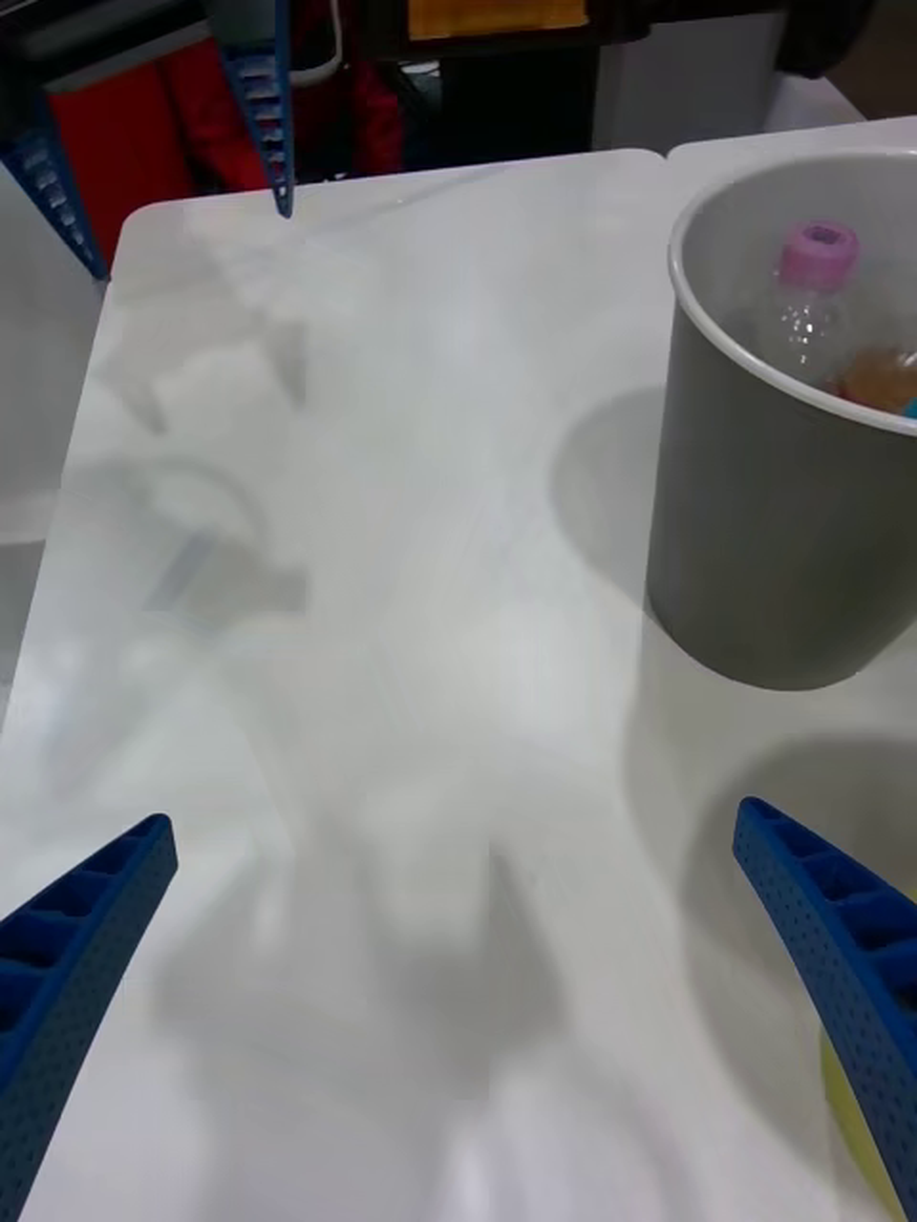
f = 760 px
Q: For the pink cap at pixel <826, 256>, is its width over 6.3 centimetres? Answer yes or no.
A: No
